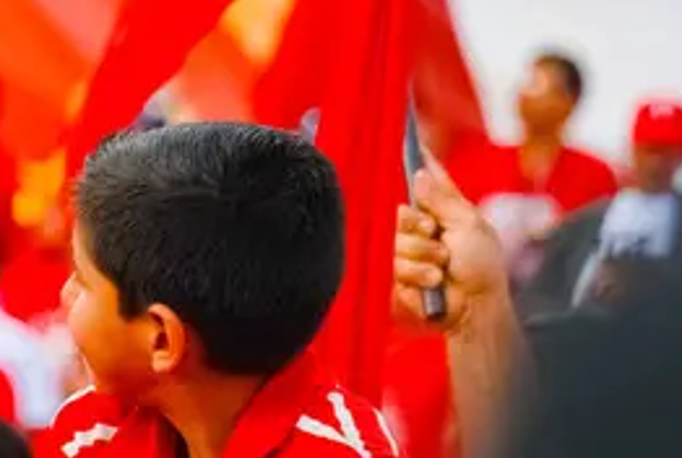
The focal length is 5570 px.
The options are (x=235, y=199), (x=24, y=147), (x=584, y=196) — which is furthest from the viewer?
(x=24, y=147)

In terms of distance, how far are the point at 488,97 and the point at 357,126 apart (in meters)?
8.62

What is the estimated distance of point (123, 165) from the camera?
15.3 feet

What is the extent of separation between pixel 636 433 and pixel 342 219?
3081 mm

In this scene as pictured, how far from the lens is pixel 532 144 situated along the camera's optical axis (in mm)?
12945

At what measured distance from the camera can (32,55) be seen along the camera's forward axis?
15530 mm

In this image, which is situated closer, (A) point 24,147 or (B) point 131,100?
(B) point 131,100

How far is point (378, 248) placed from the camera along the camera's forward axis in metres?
5.73

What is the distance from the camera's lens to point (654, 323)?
1.69 m

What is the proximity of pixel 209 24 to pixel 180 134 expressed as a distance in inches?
110

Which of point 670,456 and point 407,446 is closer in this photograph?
point 670,456

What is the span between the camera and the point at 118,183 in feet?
15.3

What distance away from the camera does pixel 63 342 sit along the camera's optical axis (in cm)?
1136

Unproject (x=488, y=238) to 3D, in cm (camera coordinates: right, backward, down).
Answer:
(13, -512, 1)

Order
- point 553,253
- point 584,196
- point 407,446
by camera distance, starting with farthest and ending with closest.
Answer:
1. point 584,196
2. point 553,253
3. point 407,446

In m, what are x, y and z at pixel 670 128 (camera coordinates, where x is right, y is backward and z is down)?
(0.71, -12.10, -0.22)

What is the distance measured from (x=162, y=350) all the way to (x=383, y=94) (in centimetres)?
126

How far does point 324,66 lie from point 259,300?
322 centimetres

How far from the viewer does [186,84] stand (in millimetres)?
14705

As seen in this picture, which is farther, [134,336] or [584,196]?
[584,196]

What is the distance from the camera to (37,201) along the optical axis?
14939 mm

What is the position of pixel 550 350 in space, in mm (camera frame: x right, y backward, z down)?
(76, -2034, 44)

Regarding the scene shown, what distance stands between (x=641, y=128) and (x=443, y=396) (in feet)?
17.6
